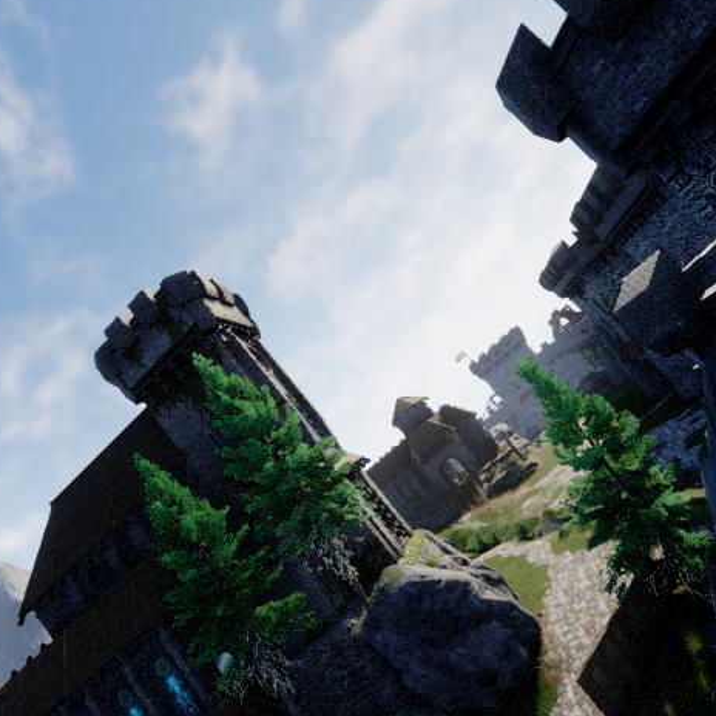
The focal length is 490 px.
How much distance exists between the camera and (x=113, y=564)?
2829cm

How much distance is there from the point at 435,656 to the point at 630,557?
8.29 meters

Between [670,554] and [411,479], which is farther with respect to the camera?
[411,479]

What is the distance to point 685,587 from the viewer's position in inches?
729

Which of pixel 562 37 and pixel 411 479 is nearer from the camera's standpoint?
pixel 562 37

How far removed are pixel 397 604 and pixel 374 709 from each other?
18.8 feet

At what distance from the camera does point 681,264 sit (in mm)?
30605

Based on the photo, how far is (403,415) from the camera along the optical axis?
67465mm

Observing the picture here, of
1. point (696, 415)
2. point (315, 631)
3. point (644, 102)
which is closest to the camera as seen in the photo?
point (644, 102)

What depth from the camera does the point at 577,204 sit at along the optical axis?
3381cm

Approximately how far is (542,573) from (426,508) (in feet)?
134

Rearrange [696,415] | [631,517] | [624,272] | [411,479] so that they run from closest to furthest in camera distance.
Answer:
[631,517] → [696,415] → [624,272] → [411,479]

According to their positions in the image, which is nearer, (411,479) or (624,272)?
(624,272)

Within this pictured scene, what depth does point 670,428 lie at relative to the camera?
3938 cm

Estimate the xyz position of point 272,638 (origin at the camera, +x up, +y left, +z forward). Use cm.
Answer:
(-1249, 383, 2090)

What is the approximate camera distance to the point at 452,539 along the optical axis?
40905 mm

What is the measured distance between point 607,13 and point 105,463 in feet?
110

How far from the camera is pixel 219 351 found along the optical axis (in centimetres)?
2786

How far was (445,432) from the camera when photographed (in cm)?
6265

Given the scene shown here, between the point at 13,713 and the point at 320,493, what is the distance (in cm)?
2413

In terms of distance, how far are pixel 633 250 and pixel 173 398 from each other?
103ft

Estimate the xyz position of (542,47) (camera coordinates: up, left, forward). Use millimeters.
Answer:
(6894, -4108, 11777)

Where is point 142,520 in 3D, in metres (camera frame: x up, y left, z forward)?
(-9.73, 12.79, 28.25)
